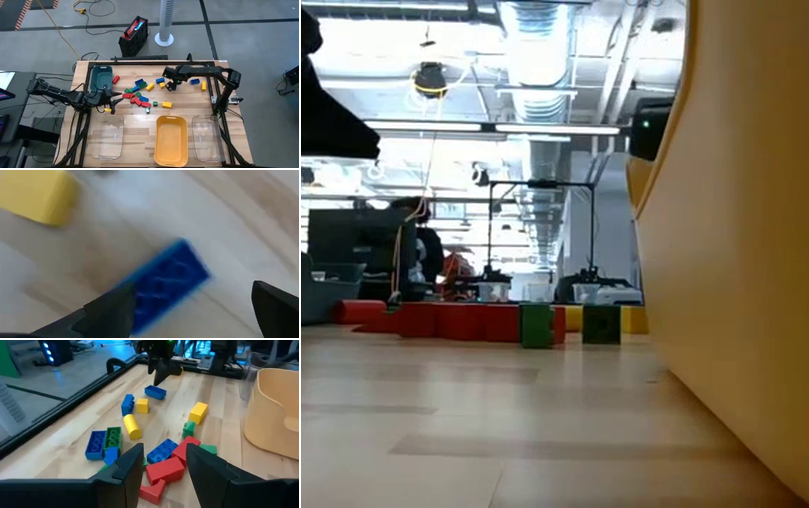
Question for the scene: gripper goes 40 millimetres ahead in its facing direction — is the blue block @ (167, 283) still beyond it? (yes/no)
No.
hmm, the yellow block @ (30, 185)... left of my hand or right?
Left.
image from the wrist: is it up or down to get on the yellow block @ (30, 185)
Up.
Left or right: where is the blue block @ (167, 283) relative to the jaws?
Left.
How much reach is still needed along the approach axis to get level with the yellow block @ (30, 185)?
16 millimetres.
